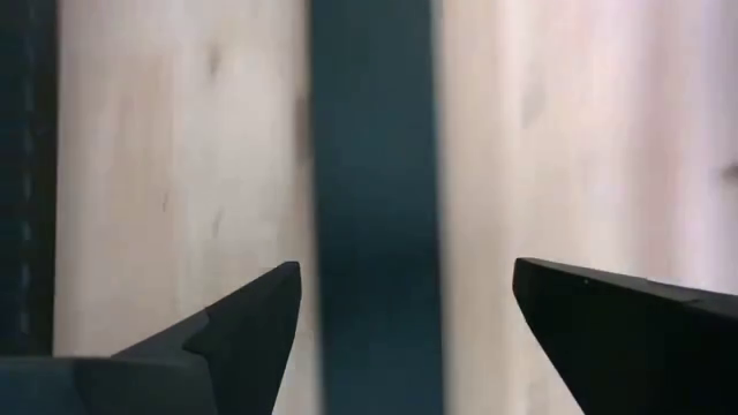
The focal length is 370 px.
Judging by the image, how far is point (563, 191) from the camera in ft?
0.531

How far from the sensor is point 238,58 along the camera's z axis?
0.459 ft

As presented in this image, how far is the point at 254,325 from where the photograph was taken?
7.1cm

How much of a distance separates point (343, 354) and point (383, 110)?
97 millimetres

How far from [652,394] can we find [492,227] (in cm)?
9.4

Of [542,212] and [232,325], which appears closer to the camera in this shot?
[232,325]

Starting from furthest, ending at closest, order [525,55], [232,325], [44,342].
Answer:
[525,55] → [44,342] → [232,325]

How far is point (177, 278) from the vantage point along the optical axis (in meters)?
0.136

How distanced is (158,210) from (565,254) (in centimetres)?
16.5

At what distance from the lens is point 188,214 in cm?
13.7

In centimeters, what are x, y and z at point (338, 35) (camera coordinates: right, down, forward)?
(-1.2, -6.9, 14.6)

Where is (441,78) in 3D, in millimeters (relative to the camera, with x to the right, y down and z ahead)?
(29, -54, 153)

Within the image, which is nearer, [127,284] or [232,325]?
[232,325]

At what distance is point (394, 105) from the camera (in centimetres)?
15.0

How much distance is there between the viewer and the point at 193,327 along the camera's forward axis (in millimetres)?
65

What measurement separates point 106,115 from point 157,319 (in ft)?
0.247

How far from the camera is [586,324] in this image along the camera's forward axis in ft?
0.263

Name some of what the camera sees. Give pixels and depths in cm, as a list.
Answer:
- flat black strip [375,197]: 14.8 cm
